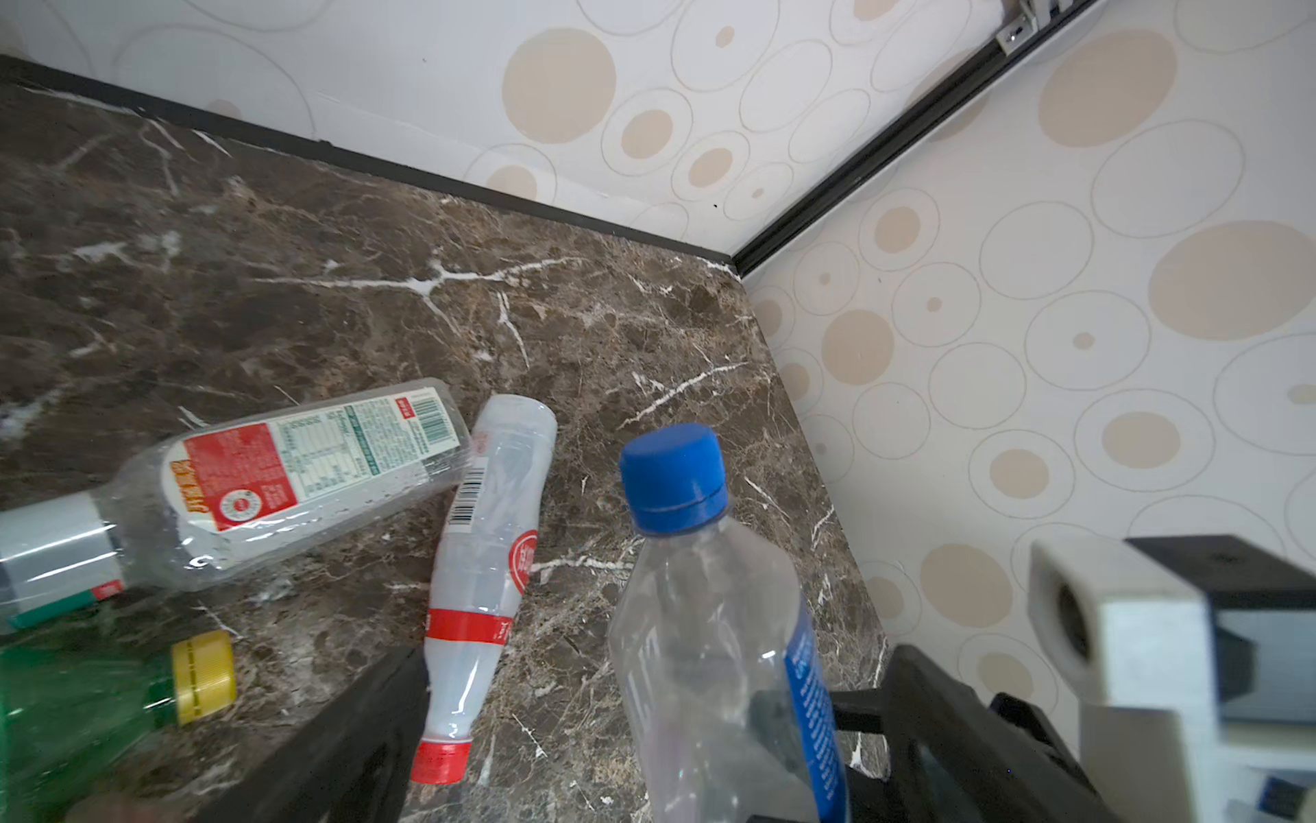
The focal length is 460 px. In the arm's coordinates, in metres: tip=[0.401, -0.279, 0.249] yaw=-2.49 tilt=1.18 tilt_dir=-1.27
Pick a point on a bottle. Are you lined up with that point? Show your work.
Bottle: pixel (491, 529)
Where the gripper would land if lowered vertically: (367, 710)
Error right in the image ≈ 0.028 m
Error up in the image ≈ 0.085 m
Image right, in the arm's axes = (cos(yaw), sin(yaw)) = (cos(-2.49), sin(-2.49)) = (-0.795, -0.606)
Image up, in the arm's axes = (-sin(yaw), cos(yaw)) = (0.606, -0.795)
Move = error right · image right + error up · image up = 0.028 · (-0.795, -0.606) + 0.085 · (0.606, -0.795) = (0.029, -0.085) m
Target = tip + move = (0.401, -0.279) + (0.029, -0.085) = (0.430, -0.364) m
Length of the move = √(0.029² + (-0.085)²) = 0.090 m
Lined up (within 0.02 m)? 0.090 ≥ 0.02, so no
